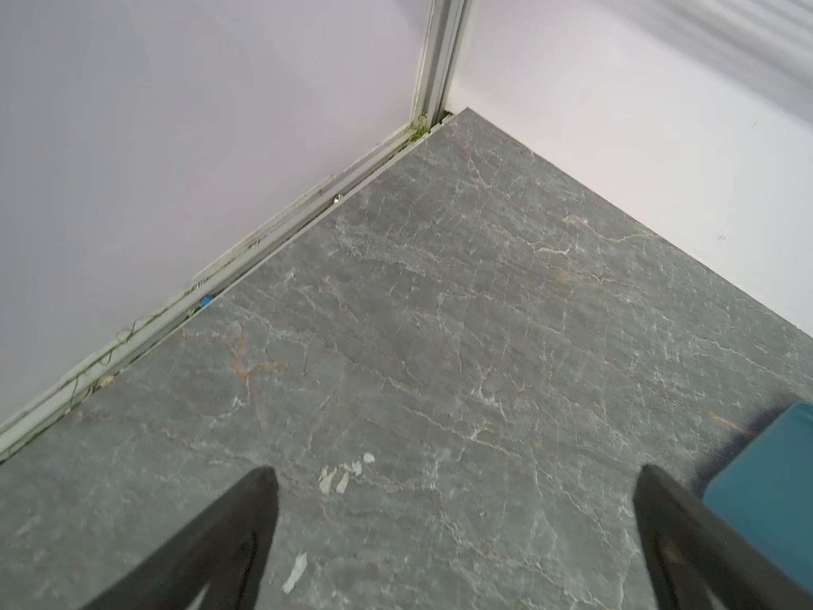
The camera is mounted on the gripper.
For alignment with the blue tray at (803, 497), how should the TCP move across and up or down in its own frame?
Along its own axes, the gripper should go toward the blue tray by 30.9cm right and 20.6cm down.
How much more forward travel do the fingers need to be level with the blue tray?
In the gripper's forward direction, the gap from the tips to the blue tray measures 13.7cm.
